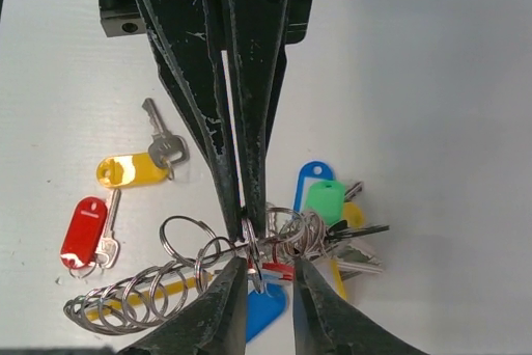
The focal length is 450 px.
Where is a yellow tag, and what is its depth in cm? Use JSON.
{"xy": [132, 168], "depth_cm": 29.7}
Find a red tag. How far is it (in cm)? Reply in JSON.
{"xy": [85, 233], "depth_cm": 29.1}
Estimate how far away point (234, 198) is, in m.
0.145
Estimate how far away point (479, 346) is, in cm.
26.8
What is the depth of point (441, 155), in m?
0.288
